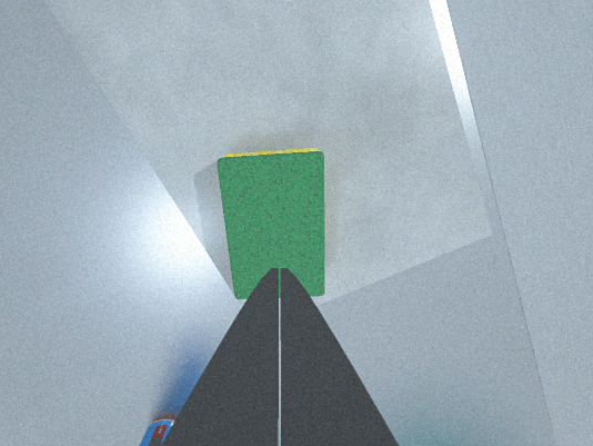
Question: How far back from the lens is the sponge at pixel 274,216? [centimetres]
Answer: Approx. 20.2 centimeters.

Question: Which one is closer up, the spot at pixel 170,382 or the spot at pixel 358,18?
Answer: The spot at pixel 358,18.

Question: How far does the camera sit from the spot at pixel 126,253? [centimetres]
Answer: Approx. 24.1 centimeters.

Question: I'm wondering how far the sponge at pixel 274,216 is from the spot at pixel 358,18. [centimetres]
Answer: Approx. 14.1 centimeters.

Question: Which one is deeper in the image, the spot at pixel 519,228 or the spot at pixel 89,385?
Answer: The spot at pixel 519,228.

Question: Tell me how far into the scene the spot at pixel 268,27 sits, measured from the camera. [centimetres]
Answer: Approx. 19.6 centimeters.

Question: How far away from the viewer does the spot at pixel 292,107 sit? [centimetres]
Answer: Approx. 21.2 centimeters.

